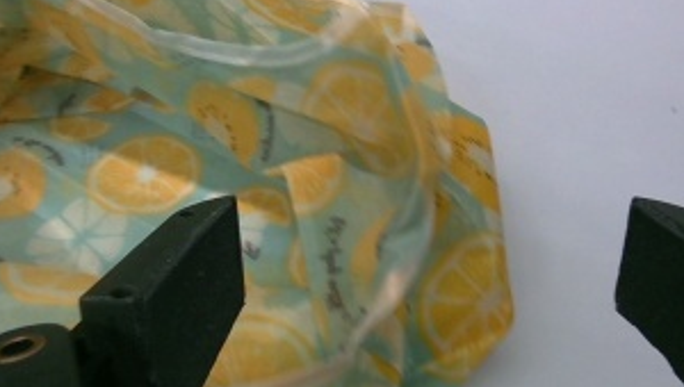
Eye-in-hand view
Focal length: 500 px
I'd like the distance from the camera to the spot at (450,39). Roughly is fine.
Depth: 31 centimeters.
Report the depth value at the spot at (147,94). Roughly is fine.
Estimated at 27 centimeters.
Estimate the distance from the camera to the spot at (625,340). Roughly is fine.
It's 20 centimeters away.
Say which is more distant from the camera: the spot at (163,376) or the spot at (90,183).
That's the spot at (90,183).
